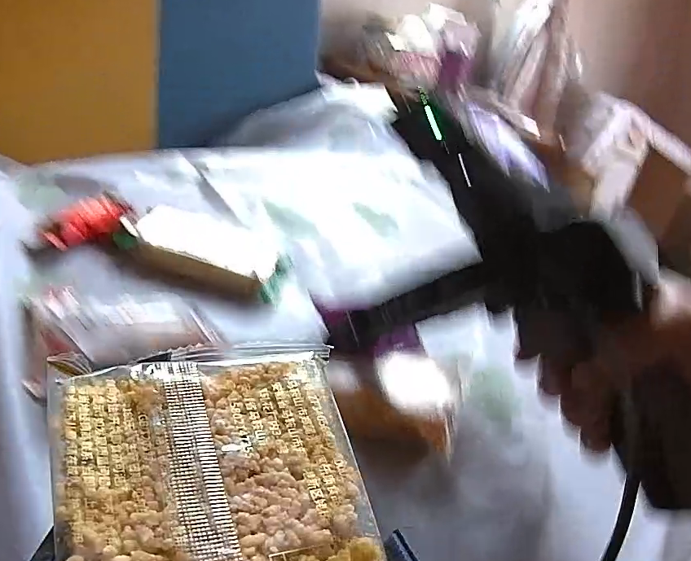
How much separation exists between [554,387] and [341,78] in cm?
126.8

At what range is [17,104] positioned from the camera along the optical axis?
30.03 inches

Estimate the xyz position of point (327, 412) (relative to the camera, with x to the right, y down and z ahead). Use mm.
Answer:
(-4, 33, 125)

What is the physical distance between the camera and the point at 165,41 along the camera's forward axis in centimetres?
88.4

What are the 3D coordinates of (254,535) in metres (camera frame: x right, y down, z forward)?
(-0.018, 0.054, 0.094)

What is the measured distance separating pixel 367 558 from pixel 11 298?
24.7cm

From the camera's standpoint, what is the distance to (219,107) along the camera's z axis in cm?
99.9

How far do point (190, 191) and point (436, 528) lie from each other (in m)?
0.342

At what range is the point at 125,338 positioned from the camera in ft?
0.716

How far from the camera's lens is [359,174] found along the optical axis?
0.577 metres

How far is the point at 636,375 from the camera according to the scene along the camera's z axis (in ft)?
0.581

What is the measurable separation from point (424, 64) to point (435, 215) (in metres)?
0.925

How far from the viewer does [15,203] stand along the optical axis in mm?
323

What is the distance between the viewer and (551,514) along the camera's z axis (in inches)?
9.10

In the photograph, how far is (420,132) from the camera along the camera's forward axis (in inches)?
8.51

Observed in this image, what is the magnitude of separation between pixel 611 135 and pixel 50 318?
1.862 metres

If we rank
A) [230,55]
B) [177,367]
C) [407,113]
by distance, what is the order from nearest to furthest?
[177,367] → [407,113] → [230,55]

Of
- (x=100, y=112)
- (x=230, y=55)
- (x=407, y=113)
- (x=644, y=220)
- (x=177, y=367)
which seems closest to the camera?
(x=177, y=367)

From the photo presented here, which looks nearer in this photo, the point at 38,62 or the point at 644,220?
the point at 38,62

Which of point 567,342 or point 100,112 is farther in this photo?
point 100,112

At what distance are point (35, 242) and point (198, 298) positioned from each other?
12.6cm

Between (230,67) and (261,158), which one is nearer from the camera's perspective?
(261,158)

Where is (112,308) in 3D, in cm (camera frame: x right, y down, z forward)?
(-12.0, 1.2, 23.9)
